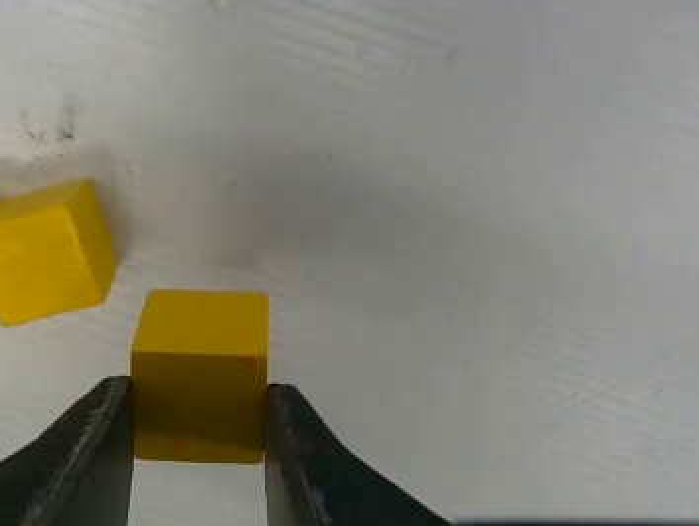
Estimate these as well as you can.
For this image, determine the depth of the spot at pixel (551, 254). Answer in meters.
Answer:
0.207 m
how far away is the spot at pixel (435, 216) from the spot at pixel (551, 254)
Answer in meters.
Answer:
0.033 m
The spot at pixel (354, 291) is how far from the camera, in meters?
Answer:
0.202 m
